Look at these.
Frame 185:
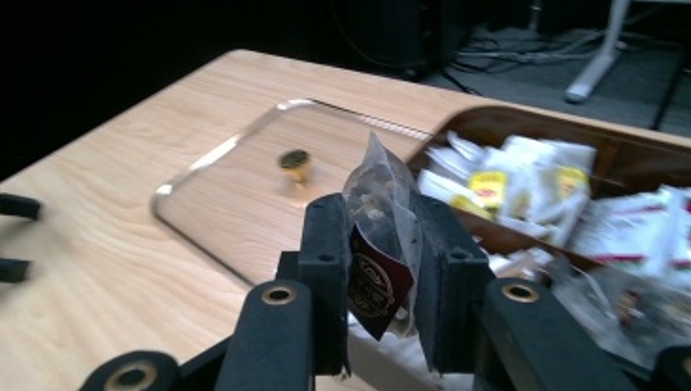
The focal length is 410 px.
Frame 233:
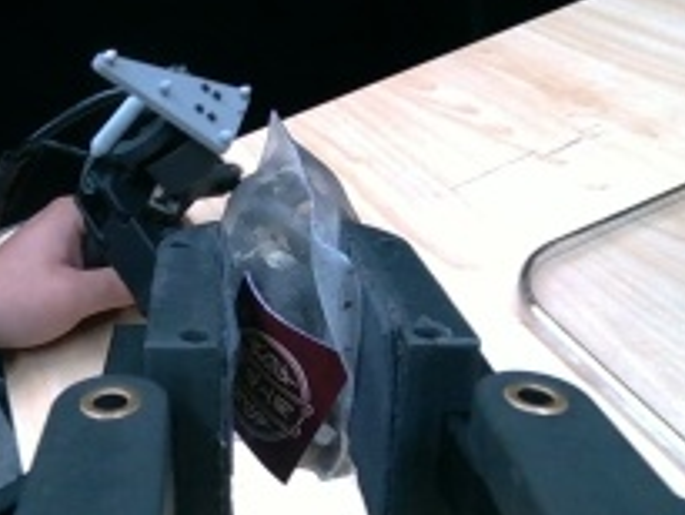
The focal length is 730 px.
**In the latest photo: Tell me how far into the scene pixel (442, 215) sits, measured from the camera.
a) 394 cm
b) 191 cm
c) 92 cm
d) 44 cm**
d) 44 cm

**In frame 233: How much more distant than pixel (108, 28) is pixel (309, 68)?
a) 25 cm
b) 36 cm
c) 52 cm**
a) 25 cm

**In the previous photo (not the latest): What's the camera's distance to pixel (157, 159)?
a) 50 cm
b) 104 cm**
a) 50 cm

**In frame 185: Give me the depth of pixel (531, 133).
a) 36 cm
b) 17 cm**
a) 36 cm

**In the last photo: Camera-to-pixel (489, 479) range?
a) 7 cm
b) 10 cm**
a) 7 cm

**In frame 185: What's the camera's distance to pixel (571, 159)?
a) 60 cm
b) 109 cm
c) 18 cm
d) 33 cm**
d) 33 cm

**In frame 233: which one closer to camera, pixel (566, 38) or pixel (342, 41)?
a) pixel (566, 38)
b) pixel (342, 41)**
a) pixel (566, 38)

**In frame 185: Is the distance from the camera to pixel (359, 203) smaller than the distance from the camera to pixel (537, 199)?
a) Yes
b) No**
a) Yes

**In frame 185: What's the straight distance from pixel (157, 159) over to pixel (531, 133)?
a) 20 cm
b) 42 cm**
b) 42 cm

